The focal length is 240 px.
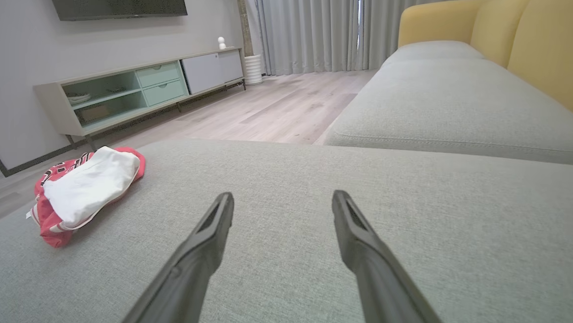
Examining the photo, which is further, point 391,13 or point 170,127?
point 391,13

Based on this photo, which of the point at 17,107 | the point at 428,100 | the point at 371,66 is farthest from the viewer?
the point at 371,66

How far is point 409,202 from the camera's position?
0.259 metres

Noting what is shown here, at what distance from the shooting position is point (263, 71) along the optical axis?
13.505 feet

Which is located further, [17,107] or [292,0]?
[292,0]

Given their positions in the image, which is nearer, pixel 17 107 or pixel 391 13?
pixel 17 107

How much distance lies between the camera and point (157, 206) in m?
0.316

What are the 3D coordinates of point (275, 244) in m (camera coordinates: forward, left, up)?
(0.229, 0.011, -0.080)

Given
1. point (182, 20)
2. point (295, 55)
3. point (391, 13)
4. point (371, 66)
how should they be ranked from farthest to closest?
point (295, 55), point (371, 66), point (391, 13), point (182, 20)

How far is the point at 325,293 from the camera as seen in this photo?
180mm

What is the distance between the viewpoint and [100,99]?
1727mm

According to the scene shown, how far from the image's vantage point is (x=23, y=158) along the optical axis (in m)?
1.588

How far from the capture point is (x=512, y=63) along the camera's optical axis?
115.2 centimetres

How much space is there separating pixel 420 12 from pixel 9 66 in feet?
10.537

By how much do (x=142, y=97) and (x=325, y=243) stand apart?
223.8 centimetres

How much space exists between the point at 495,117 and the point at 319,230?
521 mm

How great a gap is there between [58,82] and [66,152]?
62.3 centimetres

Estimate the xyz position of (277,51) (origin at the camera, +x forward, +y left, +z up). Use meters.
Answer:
(3.893, 0.149, 1.691)

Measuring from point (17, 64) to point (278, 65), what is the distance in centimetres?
308.8

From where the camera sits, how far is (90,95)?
186.9 centimetres

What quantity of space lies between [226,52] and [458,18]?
7.307ft

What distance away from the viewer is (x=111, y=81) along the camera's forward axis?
202.4cm

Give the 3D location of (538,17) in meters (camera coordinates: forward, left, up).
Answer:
(0.934, -0.966, 0.553)
